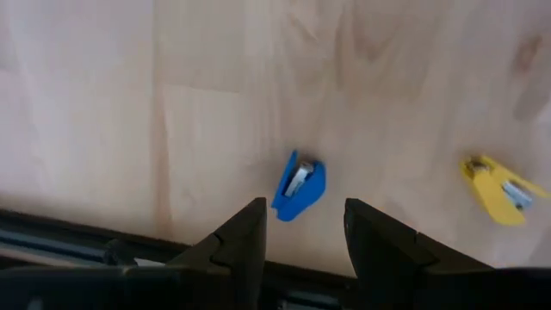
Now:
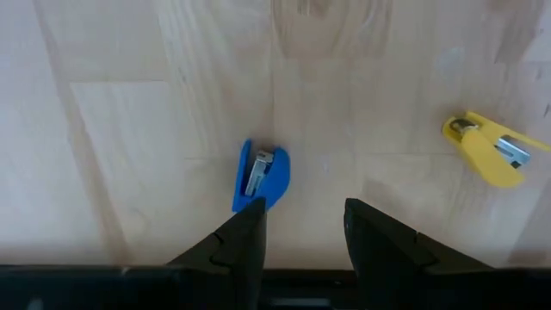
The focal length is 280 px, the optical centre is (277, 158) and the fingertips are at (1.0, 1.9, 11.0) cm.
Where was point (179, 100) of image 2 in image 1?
[246, 110]
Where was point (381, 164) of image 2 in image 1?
[402, 189]
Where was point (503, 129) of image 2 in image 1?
[510, 174]
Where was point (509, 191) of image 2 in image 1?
[511, 229]
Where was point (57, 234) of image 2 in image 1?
[116, 204]
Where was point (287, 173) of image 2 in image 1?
[323, 183]
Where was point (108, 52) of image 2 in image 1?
[199, 65]
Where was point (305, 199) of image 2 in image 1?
[334, 207]
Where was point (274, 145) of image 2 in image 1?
[316, 158]
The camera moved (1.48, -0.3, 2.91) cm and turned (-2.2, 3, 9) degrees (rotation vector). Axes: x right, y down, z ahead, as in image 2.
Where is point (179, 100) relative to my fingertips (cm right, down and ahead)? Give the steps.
Match in image 1: (246, 110)
Lens distortion: small
Corrected for the turn = (246, 110) rotated by (2.2, -3, -9) degrees = (223, 105)
Disparity in x = 223 − 179 = 44 px
Pixels from centre = 223 − 277 = -54 px
Depth = (focal length × move right − pixels from centre × move ahead) ÷ disparity = (280 × 1.48 − (-54) × 2.91) ÷ 44 = (414.4 − (-157.14)) ÷ 44 = 571.54 ÷ 44 = 13.0 cm
Right of the camera = (x − centre x) × depth ÷ focal length = (179 − 277) × 13.0 ÷ 280 = -4.5 cm
Down from the camera = (y − centre y) × depth ÷ focal length = (100 − 158) × 13.0 ÷ 280 = -2.7 cm
From the fingertips = (right, down, depth) − fingertips = (-4.5, -2.7, 13.0) − (1.0, 1.9, 11.0) = (-5.5, -4.6, 2.0) cm
Between the fingers? no
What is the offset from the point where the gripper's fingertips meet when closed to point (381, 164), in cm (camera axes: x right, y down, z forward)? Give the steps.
Match in image 1: (402, 189)
Lens distortion: small
Corrected for the turn = (402, 189) rotated by (2.2, -3, -9) degrees = (387, 159)
Disparity in x = 387 − 381 = 6 px, too small to triangulate
Depth by eye ≈ 14.7 cm
Right of the camera = (x − centre x) × depth ÷ focal length = (381 − 277) × 14.7 ÷ 280 = 5.5 cm
Down from the camera = (y − centre y) × depth ÷ focal length = (164 − 158) × 14.7 ÷ 280 = 0.3 cm
From the fingertips = (right, down, depth) − fingertips = (5.5, 0.3, 14.7) − (1.0, 1.9, 11.0) = (4.5, -1.6, 3.7) cm
Between the fingers? no
